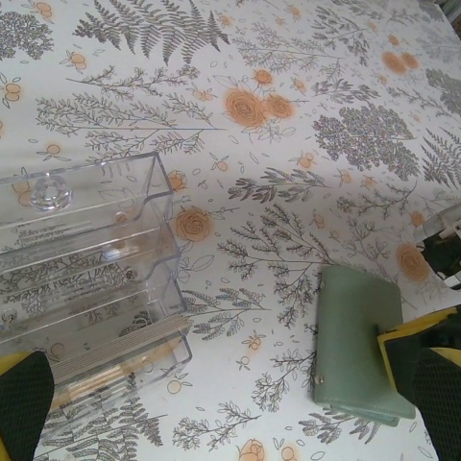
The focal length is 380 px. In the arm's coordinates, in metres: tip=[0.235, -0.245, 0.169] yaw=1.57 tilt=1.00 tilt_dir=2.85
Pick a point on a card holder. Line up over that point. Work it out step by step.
Card holder: pixel (351, 340)
Going straight down, the gripper lands at: (125, 403)
Error right in the image ≈ 0.160 m
Error up in the image ≈ 0.044 m
Image right, in the arm's axes = (cos(yaw), sin(yaw)) = (cos(1.57), sin(1.57)) = (0.001, 1.000)
Image up, in the arm's axes = (-sin(yaw), cos(yaw)) = (-1.000, 0.001)
Move = error right * image right + error up * image up = 0.160 * (0.001, 1.000) + 0.044 * (-1.000, 0.001) = (-0.044, 0.160) m
Target = tip + move = (0.235, -0.245) + (-0.044, 0.160) = (0.191, -0.085) m
Length of the move = sqrt((-0.044)^2 + 0.160^2) = 0.166 m
Lined up before the move (within 0.02 m)? 0.166 >= 0.02, so no
